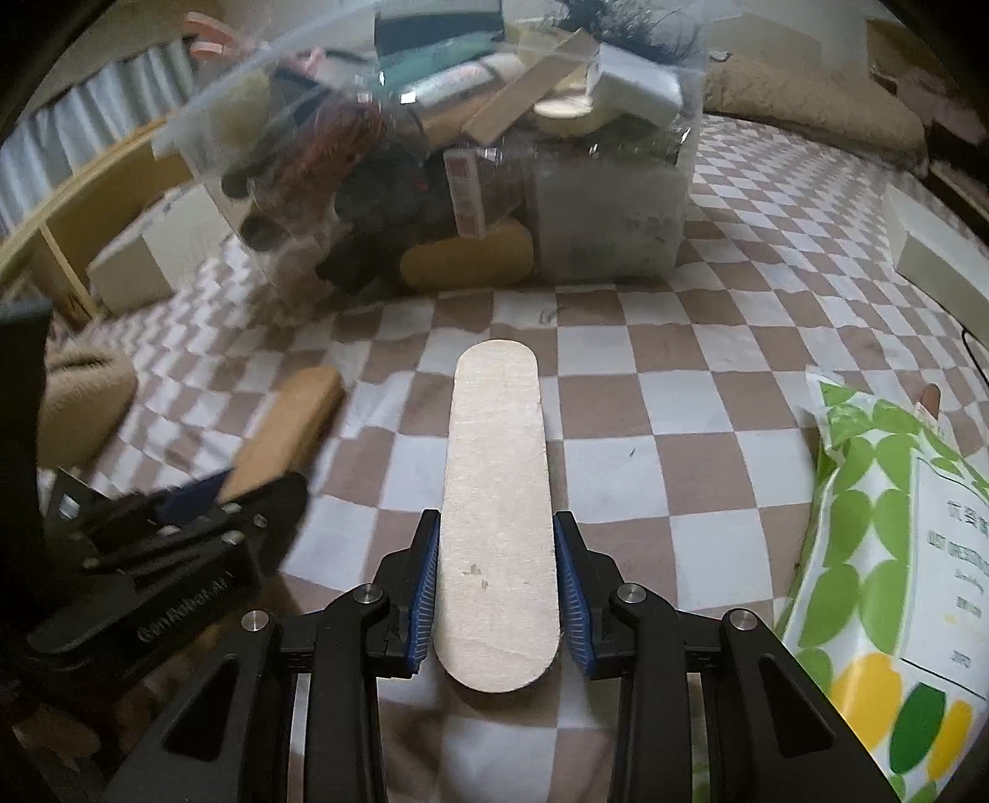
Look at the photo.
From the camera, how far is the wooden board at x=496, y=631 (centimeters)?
~9.3 cm
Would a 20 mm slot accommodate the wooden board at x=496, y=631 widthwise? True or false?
false
